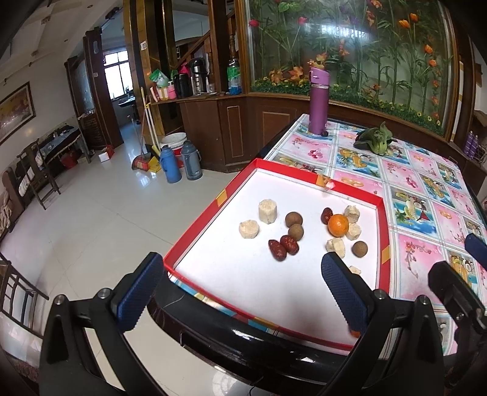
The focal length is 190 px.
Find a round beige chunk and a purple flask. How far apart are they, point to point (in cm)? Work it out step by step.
Round beige chunk: pixel (249, 227), depth: about 24.7 cm
Purple flask: pixel (318, 77), depth: about 43.1 cm
Offset across the image: about 45.3 cm
Depth offset = 43.1 - 24.7 = 18.4 cm
Total distance = sqrt(offset across the image^2 + depth offset^2) = sqrt(45.3^2 + 18.4^2) = 48.9 cm
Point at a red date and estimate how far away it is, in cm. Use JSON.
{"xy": [288, 241], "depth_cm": 22.2}
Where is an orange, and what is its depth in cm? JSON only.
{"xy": [337, 223], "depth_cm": 23.2}
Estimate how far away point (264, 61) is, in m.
1.165
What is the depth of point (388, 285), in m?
0.153
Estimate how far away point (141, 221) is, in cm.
134.5
